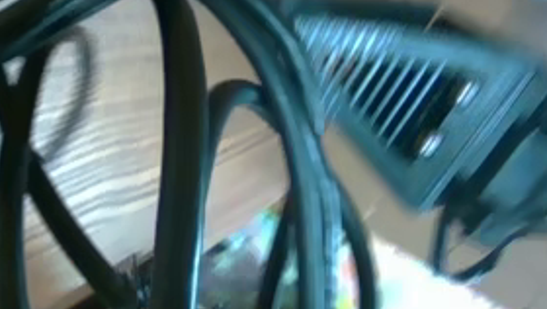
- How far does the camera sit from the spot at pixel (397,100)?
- 22.5 centimetres
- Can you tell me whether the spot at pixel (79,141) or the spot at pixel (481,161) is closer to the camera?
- the spot at pixel (481,161)
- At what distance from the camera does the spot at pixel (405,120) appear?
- 22.7 centimetres
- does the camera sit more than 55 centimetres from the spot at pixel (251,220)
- yep
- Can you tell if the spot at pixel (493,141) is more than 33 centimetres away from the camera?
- nope
